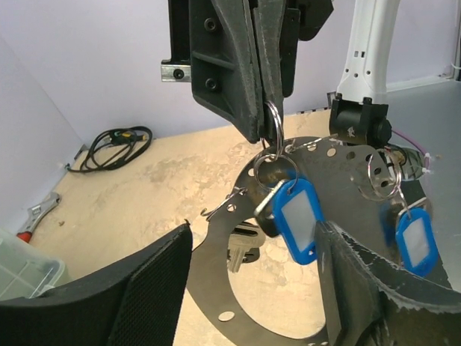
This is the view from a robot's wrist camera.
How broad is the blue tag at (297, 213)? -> I'd say 2.0 centimetres.
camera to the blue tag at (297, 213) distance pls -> Maybe 13.2 centimetres.
